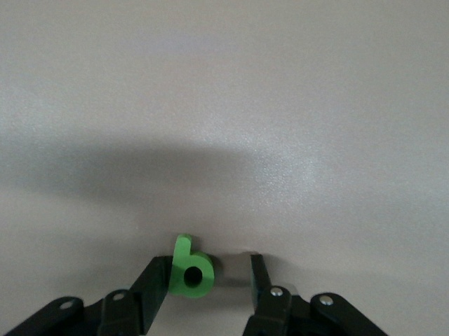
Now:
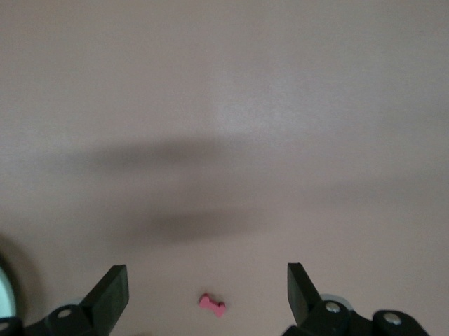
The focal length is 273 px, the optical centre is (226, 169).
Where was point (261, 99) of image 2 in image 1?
[287, 134]
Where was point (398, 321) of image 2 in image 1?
on the gripper
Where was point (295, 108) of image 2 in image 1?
[343, 173]
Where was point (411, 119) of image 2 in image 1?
out of view
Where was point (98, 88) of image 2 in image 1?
out of view
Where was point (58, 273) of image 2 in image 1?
out of view
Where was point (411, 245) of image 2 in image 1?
out of view
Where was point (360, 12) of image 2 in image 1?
out of view
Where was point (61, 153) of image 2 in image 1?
out of view
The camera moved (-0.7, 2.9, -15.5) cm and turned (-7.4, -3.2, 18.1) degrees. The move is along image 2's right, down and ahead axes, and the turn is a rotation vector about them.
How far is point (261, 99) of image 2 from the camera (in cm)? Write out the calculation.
In image 1: (287, 134)
Lens distortion: small
Without the rotation = (287, 134) rotated by (7.4, 3.2, -18.1) degrees = (285, 77)
Parallax in x = 285 - 261 = 24 px
Pixels from centre = 285 - 226 = 59 px
Depth = (focal length * move right - pixels from centre * move ahead) / parallax = (273 * (-0.7) - 59 * (-15.5)) / 24 = (-191.1 - (-914.5)) / 24 = 723.4 / 24 = 30.1 cm
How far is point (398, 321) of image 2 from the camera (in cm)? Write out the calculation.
In image 1: it moves with the camera, so can't triangulate
Depth by eye ≈ 9.2 cm
